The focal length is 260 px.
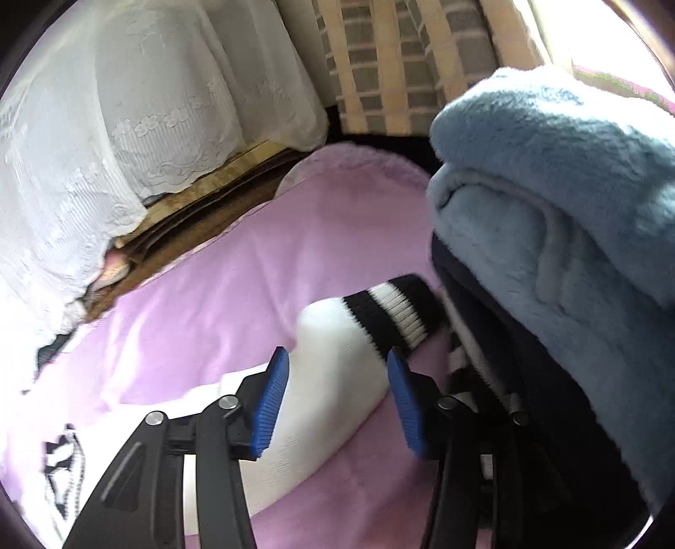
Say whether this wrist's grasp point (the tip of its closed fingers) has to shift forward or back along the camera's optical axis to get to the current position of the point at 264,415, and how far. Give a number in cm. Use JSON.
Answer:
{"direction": "back", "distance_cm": 5.2}

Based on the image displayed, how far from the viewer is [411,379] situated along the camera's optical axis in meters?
0.089

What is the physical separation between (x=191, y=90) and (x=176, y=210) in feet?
0.787

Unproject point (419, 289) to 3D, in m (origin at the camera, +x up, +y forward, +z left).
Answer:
(-0.004, 0.180, -0.056)

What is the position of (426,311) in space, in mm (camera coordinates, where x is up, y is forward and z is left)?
(-19, 174, -59)

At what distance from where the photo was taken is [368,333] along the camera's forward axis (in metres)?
0.167

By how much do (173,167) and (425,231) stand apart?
43.0cm

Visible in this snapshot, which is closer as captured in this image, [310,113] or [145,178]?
[145,178]

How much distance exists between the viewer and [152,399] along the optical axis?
193mm

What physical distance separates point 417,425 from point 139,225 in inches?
20.90

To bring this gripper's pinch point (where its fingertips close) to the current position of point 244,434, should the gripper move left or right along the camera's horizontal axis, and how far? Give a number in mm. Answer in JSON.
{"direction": "left", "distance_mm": 30}

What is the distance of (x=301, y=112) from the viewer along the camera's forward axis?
457mm

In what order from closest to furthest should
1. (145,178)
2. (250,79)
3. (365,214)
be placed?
(365,214) < (145,178) < (250,79)

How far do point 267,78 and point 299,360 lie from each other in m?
0.536

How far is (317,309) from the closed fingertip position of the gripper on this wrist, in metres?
0.064

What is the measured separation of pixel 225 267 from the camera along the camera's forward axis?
0.931 feet

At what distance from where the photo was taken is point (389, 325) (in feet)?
0.550

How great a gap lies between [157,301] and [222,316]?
123 millimetres

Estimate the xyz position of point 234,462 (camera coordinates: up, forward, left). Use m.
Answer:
(-0.047, 0.052, 0.028)

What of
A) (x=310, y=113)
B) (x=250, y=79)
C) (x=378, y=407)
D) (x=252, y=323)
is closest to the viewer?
(x=378, y=407)

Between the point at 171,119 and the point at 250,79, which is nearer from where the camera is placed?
the point at 171,119

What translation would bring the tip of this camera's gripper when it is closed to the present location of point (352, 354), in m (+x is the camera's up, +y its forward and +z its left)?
(-0.009, 0.033, -0.006)

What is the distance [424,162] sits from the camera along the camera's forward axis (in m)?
0.337

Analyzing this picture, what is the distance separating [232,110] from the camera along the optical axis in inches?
15.26

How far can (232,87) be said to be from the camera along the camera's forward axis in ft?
1.204

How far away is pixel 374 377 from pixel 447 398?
8.6 cm

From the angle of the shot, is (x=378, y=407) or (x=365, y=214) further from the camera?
(x=365, y=214)
